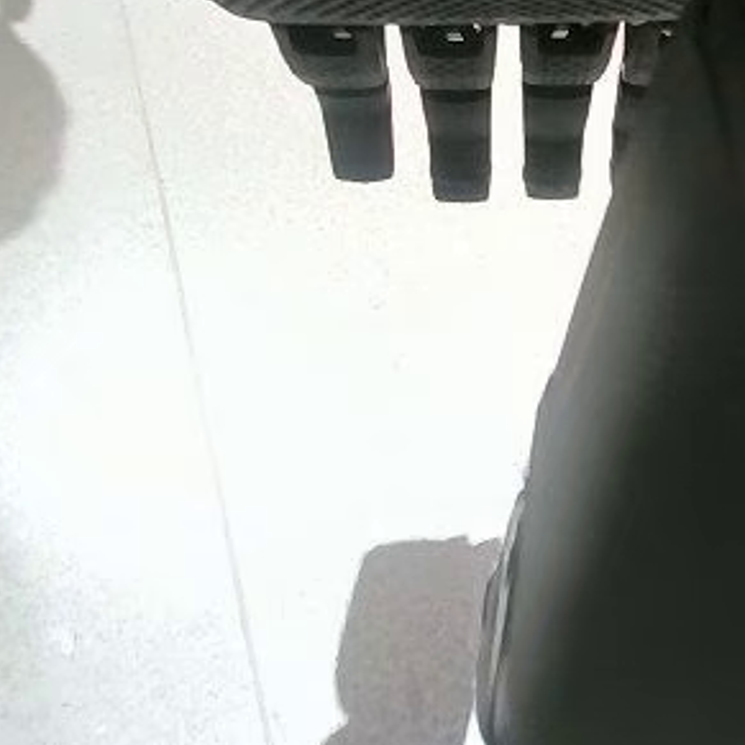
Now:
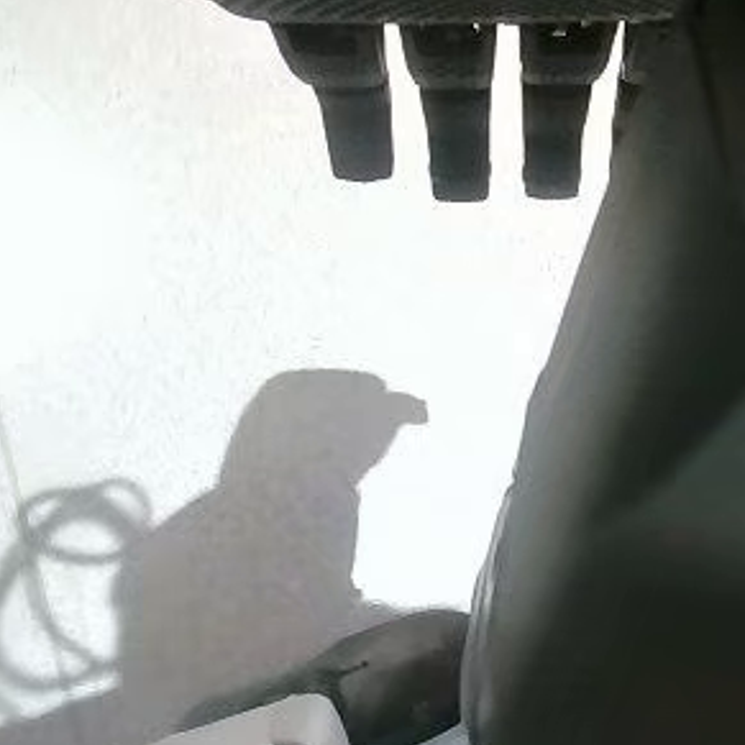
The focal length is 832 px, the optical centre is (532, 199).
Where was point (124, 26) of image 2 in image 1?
[343, 250]
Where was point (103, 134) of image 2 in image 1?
[327, 346]
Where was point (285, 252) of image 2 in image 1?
[484, 450]
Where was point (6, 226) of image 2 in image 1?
[250, 433]
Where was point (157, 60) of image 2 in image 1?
[370, 277]
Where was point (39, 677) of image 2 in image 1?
out of view
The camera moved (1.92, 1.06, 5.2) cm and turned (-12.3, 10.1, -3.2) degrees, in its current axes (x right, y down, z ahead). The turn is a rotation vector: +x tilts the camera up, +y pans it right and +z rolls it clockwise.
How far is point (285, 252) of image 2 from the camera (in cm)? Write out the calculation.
In image 1: (484, 450)
Lens distortion: small
With the camera's turn undone = (484, 450) rotated by (12.3, -10.1, 3.2) degrees = (329, 261)
Parallax in x = 329 - 285 = 44 px
Pixels from centre = 329 - 532 = -203 px
Depth = (focal length × move right - pixels from centre × move ahead) / parallax = (832 × 1.92 - (-203) × 5.2) / 44 = (1597.44 - (-1055.6)) / 44 = 2653.04 / 44 = 60.3 cm
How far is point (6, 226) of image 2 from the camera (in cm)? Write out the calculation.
In image 1: (250, 433)
Lens distortion: small
With the camera's turn undone = (250, 433) rotated by (12.3, -10.1, 3.2) degrees = (79, 238)
Parallax in x = 79 - 6 = 73 px
Pixels from centre = 79 - 532 = -453 px
Depth = (focal length × move right - pixels from centre × move ahead) / parallax = (832 × 1.92 - (-453) × 5.2) / 73 = (1597.44 - (-2355.6)) / 73 = 3953.04 / 73 = 54.2 cm
